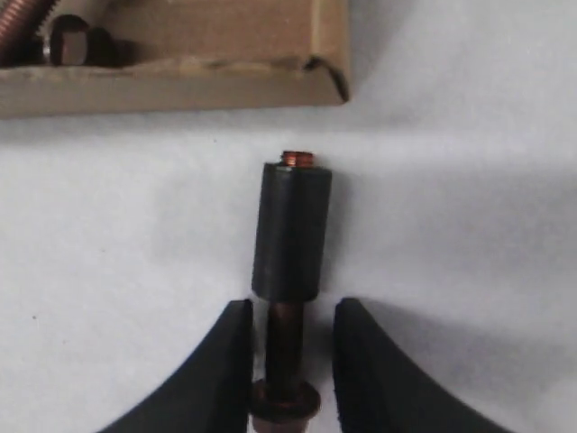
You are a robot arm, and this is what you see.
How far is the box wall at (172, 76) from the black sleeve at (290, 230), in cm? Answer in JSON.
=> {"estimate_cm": 4.4}
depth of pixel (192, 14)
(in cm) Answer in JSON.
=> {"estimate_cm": 12.5}
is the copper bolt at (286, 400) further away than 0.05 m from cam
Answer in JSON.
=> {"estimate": true}
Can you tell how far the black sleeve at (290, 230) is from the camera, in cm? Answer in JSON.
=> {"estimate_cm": 10.6}
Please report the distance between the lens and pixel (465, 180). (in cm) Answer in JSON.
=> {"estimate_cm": 12.4}
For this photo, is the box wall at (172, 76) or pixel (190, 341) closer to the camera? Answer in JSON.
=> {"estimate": "box wall at (172, 76)"}
